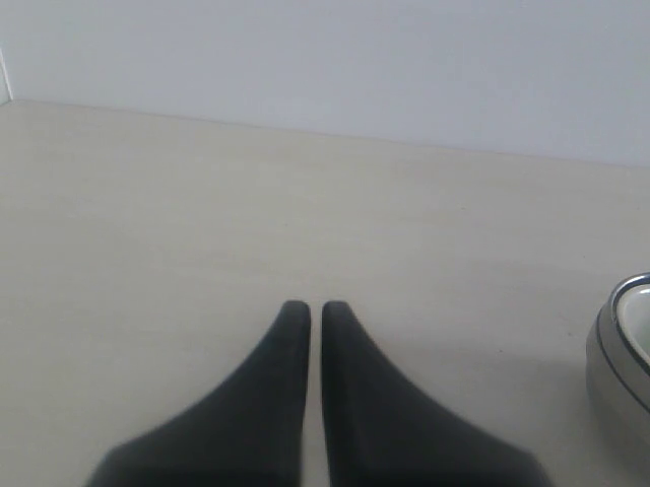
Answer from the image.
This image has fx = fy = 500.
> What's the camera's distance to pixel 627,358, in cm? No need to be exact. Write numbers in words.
Twenty-eight centimetres.
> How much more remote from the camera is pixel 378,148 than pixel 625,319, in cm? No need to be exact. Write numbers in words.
Thirty-six centimetres.
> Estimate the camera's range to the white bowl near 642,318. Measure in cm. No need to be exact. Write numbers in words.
Thirty-two centimetres.
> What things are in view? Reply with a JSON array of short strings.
["gripper fingers", "tabletop", "wall", "round container with a shiny rim"]
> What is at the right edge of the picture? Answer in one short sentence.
It is a round, pale grey container with a shiny metallic rim, partly cut off by the frame.
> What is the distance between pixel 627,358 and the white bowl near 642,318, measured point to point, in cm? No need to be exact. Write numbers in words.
Six centimetres.
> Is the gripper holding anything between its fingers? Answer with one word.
No
